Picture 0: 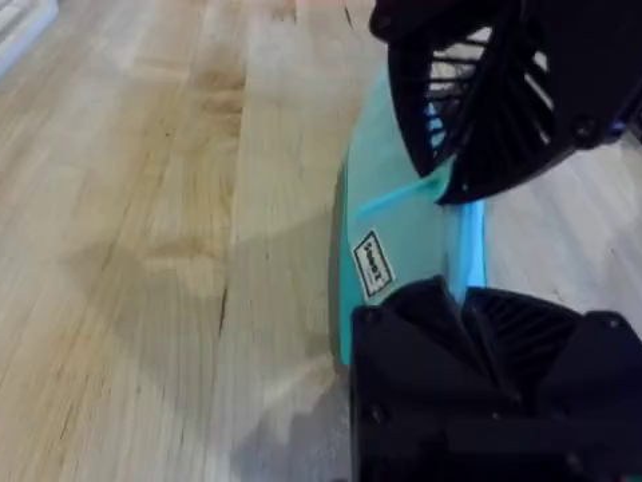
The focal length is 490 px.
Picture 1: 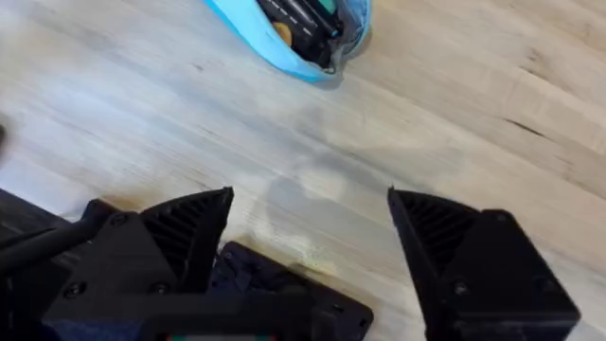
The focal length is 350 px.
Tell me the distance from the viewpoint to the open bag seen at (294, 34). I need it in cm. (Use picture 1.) 37.4
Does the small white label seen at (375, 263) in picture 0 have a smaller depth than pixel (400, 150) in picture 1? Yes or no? yes
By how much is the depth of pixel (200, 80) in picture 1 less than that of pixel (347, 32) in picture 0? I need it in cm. 10.7
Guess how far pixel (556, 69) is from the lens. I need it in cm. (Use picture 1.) 40.1
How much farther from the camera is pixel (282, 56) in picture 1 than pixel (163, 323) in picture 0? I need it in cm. 10.1
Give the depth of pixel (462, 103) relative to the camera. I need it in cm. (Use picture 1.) 40.6
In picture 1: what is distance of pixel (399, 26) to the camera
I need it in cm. 40.0
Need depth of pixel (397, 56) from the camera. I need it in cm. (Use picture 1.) 40.2
